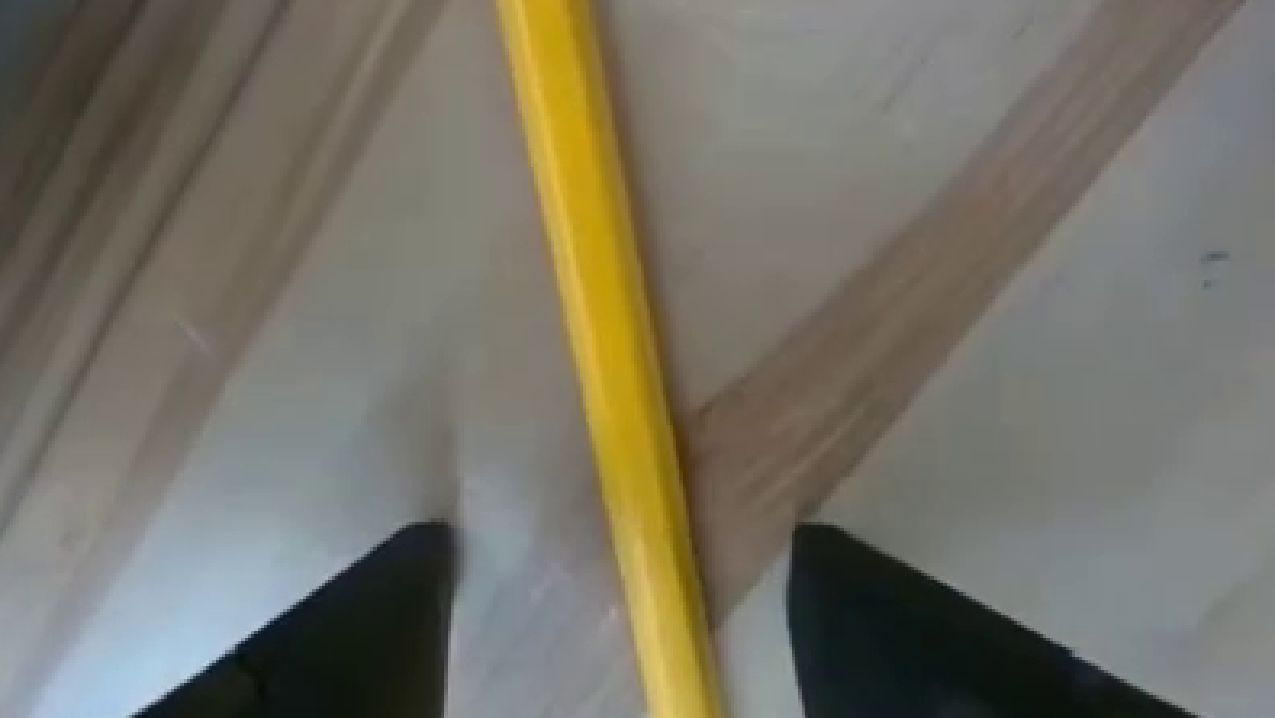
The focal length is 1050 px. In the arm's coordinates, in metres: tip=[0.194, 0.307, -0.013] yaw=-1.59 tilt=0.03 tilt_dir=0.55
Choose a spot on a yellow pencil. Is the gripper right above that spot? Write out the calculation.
Yellow pencil: pixel (600, 371)
Going straight down, the gripper lands at: (637, 577)
Gap right in the picture ≈ -0.004 m
Gap up in the picture ≈ 0.024 m
Picture right, in the arm's axes = (cos(yaw), sin(yaw)) = (cos(-1.59), sin(-1.59)) = (-0.019, -1.000)
Picture up, in the arm's axes = (-sin(yaw), cos(yaw)) = (1.000, -0.019)
Move = gap right · picture right + gap up · picture up = -0.004 · (-0.019, -1.000) + 0.024 · (1.000, -0.019) = (0.024, 0.004) m
New position = tip + move = (0.194, 0.307) + (0.024, 0.004) = (0.218, 0.311) m
Distance to move = √(0.024² + 0.004²) = 0.024 m
Lined up (within 0.02 m)? 0.024 ≥ 0.02, so no
